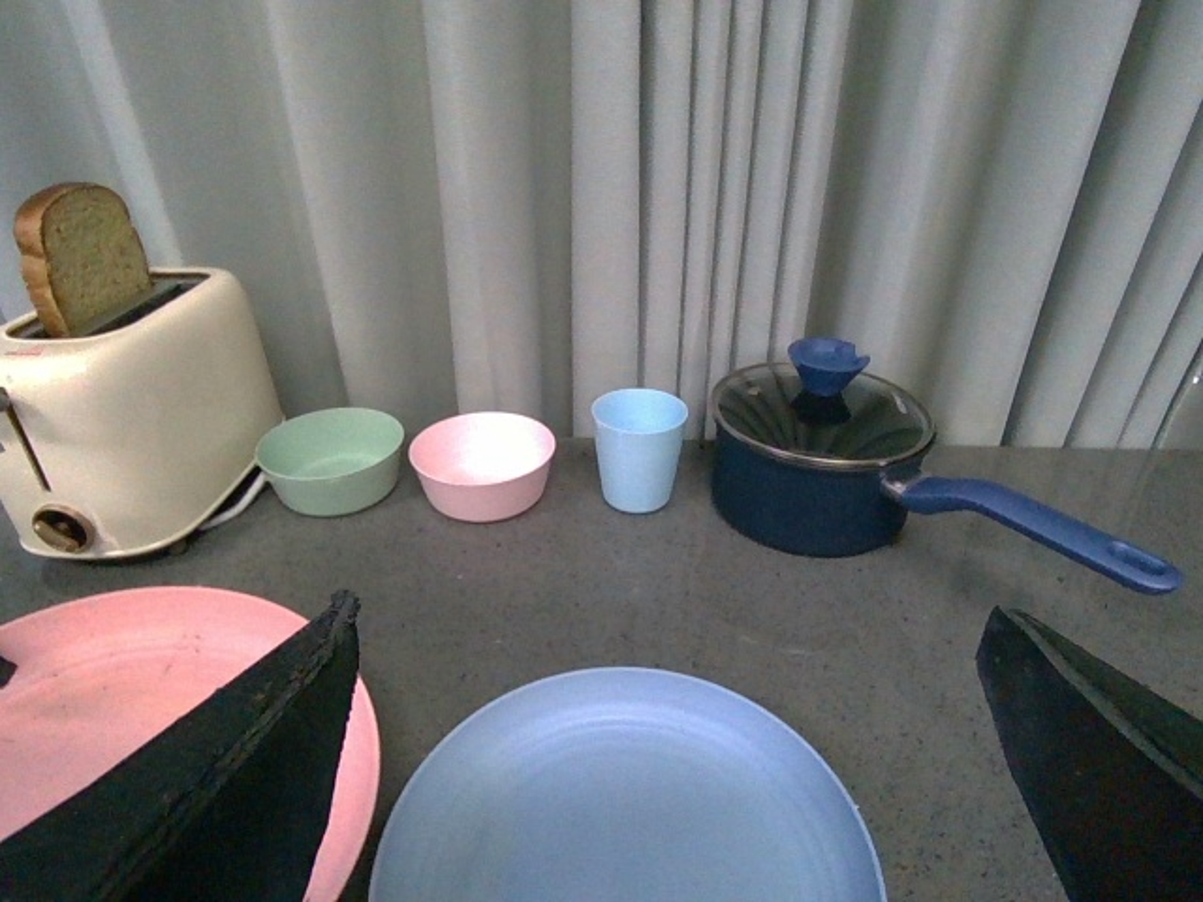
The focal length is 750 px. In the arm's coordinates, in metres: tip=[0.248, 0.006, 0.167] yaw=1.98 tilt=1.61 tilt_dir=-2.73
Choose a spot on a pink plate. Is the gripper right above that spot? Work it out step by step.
Pink plate: at (115, 666)
Where the gripper would land: below the image
Error right in the image ~ -0.293 m
Error up in the image ~ 0.241 m
Image right, in the arm's axes = (cos(yaw), sin(yaw)) = (cos(1.98), sin(1.98)) = (-0.398, 0.917)
Image up, in the arm's axes = (-sin(yaw), cos(yaw)) = (-0.917, -0.398)
Move = error right * image right + error up * image up = -0.293 * (-0.398, 0.917) + 0.241 * (-0.917, -0.398) = (-0.104, -0.365) m
New position = tip + move = (0.248, 0.006) + (-0.104, -0.365) = (0.144, -0.359) m
Distance to move = sqrt((-0.104)**2 + (-0.365)**2) = 0.380 m
Lined up (within 0.02 m)? 0.380 >= 0.02, so no
